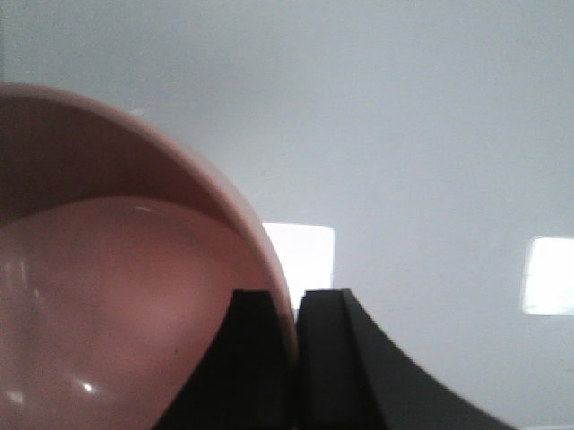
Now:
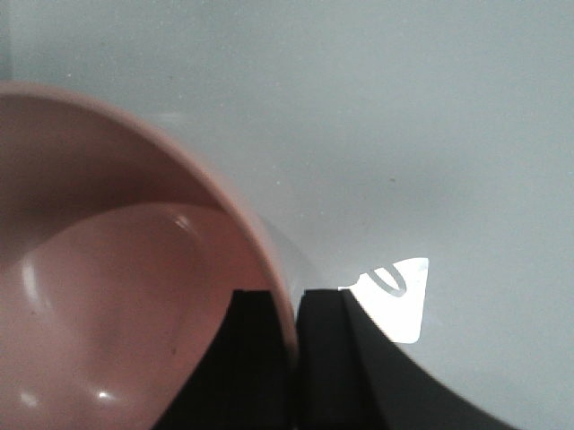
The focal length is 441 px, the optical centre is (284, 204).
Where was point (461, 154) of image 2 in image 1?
[330, 142]
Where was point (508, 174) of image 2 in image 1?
[358, 155]
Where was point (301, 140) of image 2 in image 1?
[227, 129]
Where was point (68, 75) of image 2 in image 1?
[55, 76]
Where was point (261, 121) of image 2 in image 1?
[200, 115]
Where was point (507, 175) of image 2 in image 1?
[357, 155]
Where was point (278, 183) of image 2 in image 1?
[211, 158]
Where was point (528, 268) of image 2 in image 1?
[370, 214]
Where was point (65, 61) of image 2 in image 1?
[53, 65]
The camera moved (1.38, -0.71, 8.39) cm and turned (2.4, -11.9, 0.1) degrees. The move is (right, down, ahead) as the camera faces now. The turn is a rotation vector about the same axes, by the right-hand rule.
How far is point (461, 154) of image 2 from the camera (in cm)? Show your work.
In image 1: (330, 142)
Lens distortion: small
With the camera's turn undone = (330, 142) rotated by (-2.4, 11.9, -0.1) degrees = (425, 158)
Disparity in x = 425 - 461 = -36 px
Pixels from centre = 425 - 284 = 141 px
Depth = (focal length * move right - pixels from centre * move ahead) / disparity = (441 * 1.38 - 141 * 8.39) / (-36) = (608.58 - 1182.99) / (-36) = -574.41 / (-36) = 16.0 cm
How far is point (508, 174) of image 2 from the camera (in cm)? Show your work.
In image 1: (358, 155)
Lens distortion: small
With the camera's turn undone = (358, 155) rotated by (-2.4, 11.9, -0.1) degrees = (456, 171)
Disparity in x = 456 - 508 = -52 px
Pixels from centre = 456 - 284 = 172 px
Depth = (focal length * move right - pixels from centre * move ahead) / disparity = (441 * 1.38 - 172 * 8.39) / (-52) = (608.58 - 1443.08) / (-52) = -834.5 / (-52) = 16.0 cm
